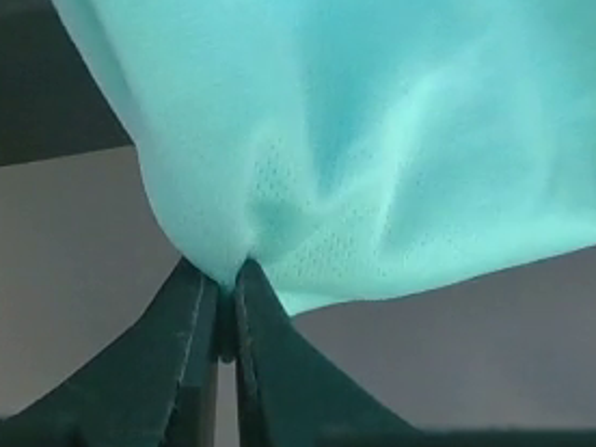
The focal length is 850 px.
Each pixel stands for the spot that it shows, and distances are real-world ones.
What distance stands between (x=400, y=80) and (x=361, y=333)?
239 millimetres

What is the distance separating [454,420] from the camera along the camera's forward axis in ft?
1.82

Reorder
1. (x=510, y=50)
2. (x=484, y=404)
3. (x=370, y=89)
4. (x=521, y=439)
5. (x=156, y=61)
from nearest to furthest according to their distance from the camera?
(x=521, y=439) → (x=156, y=61) → (x=370, y=89) → (x=510, y=50) → (x=484, y=404)

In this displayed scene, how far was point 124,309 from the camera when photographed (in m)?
0.35

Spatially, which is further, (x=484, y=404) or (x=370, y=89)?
(x=484, y=404)

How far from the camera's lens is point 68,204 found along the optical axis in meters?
0.28

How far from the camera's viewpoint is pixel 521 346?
0.49 meters

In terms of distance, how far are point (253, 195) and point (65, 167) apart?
0.484 ft

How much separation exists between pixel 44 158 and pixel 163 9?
12.7cm

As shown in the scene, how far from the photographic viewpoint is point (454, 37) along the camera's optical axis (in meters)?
0.21

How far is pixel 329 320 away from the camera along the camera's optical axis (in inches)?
15.93

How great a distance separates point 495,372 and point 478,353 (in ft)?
0.12

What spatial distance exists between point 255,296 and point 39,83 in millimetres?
149

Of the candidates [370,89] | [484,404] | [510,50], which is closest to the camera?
[370,89]

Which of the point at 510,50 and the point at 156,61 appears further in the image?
the point at 510,50

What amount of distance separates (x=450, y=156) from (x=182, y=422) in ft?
0.47

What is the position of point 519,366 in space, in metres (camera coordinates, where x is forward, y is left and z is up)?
(0.513, -0.129, -0.083)

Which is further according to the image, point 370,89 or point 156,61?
point 370,89

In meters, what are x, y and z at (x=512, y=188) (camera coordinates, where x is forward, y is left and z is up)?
(0.214, -0.053, 0.009)

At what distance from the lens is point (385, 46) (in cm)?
20.0

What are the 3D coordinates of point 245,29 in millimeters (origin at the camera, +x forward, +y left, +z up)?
(160, 10, 37)

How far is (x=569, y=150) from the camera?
0.726 feet

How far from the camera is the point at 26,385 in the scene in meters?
0.37
